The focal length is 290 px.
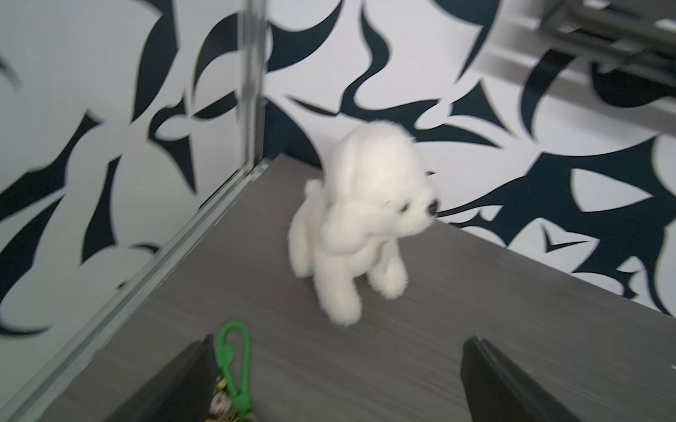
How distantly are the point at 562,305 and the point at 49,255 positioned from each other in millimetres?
705

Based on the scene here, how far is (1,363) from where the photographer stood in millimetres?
257

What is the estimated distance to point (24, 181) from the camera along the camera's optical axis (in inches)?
9.04

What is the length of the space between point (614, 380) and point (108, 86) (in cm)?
70.8

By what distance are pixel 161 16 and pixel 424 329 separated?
470 mm

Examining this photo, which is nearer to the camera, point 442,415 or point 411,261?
point 442,415

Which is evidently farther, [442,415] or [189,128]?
[189,128]

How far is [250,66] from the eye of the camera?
1.484 ft

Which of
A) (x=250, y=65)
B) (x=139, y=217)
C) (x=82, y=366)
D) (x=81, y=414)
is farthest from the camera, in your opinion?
(x=250, y=65)

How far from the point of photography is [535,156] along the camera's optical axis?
1.506 ft

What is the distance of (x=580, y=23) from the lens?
252 mm

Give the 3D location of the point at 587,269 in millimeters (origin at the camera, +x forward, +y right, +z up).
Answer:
(547, 466, -101)

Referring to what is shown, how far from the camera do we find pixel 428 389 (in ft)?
1.125

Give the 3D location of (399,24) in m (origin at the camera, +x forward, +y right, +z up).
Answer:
(0.396, 0.087, 0.249)

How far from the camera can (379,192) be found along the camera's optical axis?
274mm

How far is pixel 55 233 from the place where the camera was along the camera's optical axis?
0.881 ft

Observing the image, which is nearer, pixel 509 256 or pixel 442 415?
pixel 442 415

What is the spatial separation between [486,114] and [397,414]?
40.3cm

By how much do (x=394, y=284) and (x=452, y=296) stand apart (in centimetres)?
12.4

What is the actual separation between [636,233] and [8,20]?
31.63 inches

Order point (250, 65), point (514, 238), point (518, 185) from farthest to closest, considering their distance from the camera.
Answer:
1. point (514, 238)
2. point (518, 185)
3. point (250, 65)

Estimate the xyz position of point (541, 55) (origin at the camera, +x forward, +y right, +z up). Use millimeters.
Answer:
(379, 272, 196)

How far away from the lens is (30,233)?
0.248m
